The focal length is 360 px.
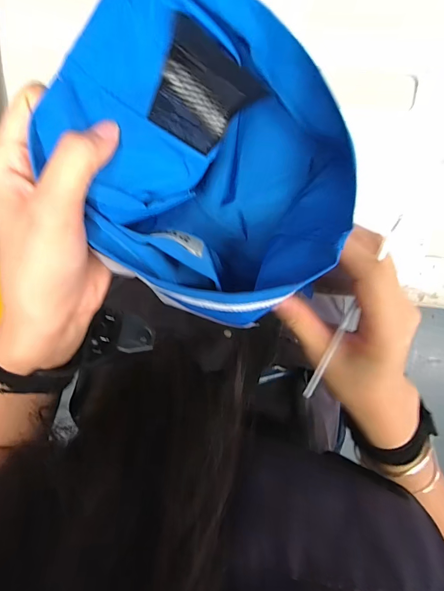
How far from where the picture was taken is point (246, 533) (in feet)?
0.683

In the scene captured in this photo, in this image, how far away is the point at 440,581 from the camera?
23.2cm

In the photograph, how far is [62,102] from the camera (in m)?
0.152

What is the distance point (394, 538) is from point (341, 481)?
0.037m

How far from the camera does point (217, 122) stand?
15.2cm

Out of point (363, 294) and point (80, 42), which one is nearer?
point (80, 42)

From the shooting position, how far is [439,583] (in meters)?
0.232

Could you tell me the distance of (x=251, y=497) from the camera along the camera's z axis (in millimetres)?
229

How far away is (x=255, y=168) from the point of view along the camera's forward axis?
0.800ft

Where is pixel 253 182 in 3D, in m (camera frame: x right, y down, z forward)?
(0.021, -0.082, 0.250)

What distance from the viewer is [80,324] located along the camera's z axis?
202 millimetres

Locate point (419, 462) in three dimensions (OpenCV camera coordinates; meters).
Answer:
(0.153, 0.129, 0.314)

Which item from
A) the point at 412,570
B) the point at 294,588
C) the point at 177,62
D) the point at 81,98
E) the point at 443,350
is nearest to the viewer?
the point at 177,62

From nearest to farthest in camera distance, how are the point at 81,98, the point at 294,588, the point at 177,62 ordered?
1. the point at 177,62
2. the point at 81,98
3. the point at 294,588

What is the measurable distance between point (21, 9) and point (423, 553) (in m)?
0.447

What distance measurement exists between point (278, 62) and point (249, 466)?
244 mm

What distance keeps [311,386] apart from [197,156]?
165mm

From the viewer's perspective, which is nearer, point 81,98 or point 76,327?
point 81,98

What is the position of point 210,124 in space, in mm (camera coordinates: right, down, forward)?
(-6, -77, 152)

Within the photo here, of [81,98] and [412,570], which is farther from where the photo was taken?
[412,570]

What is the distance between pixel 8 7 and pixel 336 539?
16.28 inches

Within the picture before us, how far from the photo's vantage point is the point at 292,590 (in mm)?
185

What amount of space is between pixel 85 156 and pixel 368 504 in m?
0.267
